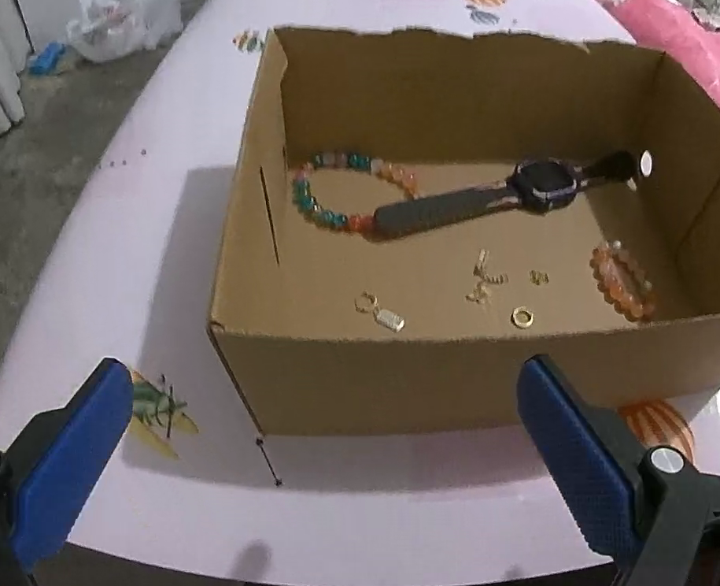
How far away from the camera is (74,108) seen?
3.892 ft

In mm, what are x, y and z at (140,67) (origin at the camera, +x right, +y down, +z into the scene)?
(-707, -713, 1315)

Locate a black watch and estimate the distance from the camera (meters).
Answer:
(544,189), 0.329 meters

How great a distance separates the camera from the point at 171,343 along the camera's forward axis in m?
0.269

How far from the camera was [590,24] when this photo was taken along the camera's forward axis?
0.519 m

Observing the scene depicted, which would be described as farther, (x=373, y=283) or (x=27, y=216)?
(x=27, y=216)

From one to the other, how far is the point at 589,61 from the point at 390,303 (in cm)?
22.7

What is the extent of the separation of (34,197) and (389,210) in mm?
1073

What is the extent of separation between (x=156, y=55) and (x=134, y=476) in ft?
5.037

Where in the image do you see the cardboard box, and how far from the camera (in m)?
[480, 383], 0.191 m

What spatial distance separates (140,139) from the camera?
1.228ft

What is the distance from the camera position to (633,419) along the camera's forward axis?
9.70 inches

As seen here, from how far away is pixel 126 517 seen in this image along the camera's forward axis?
0.694ft

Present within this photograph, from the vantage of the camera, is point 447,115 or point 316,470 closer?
point 316,470

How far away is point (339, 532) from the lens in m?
0.218

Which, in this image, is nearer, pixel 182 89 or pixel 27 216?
pixel 182 89

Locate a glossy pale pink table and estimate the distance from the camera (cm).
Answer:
(180, 233), 31.6 cm

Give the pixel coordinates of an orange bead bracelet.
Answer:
(621, 280)

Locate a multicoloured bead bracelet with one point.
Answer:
[320, 213]

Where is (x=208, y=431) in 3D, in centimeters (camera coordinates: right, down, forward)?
(-7.9, 7.6, 24.2)

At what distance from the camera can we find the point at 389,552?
0.213 m

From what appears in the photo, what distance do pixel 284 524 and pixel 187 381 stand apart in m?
0.096
